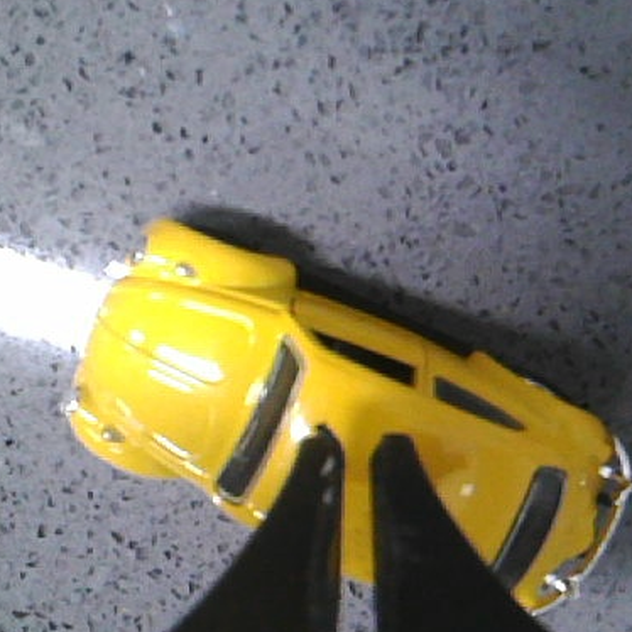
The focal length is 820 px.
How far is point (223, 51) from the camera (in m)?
0.17
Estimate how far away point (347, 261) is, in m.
0.17
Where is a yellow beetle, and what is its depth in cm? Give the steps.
Position in the image: (215, 364)
Edge pixels: (98, 314), (601, 551)
Size in pixels = √((601 − 98)² + (551 − 314)²) = 556 px
Physical size ≈ 10.2 cm
Depth = focal length × physical size / size in pixels = 820 × 10.2 / 556 = 15.0 cm
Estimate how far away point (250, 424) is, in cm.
13.7
